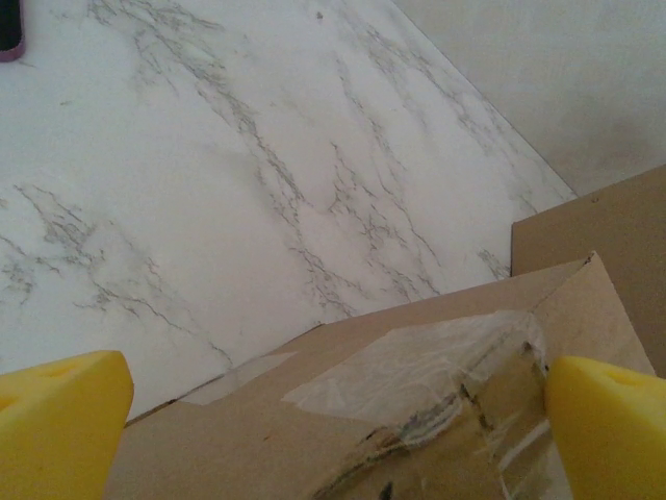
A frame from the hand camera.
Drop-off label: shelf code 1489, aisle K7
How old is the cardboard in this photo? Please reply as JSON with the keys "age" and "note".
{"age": null, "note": "The photo can't show how old the cardboard is."}

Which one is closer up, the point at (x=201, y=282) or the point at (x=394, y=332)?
The point at (x=394, y=332).

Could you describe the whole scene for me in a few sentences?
A white surface with grey marble-like veining fills much of the view, with brown cardboard across the lower part and right side. Some of the cardboard is covered with clear, wrinkled tape and has dark marks on it. Two yellow gripper fingers reach in from the lower left and lower right, and part of a dark object with a pinkish edge shows at the top left.

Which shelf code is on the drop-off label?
Shelf code 1489

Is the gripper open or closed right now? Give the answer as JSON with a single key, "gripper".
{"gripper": "open"}

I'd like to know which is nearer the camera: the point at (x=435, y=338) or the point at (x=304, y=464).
The point at (x=304, y=464).

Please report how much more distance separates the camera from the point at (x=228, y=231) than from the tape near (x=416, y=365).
0.132 m.

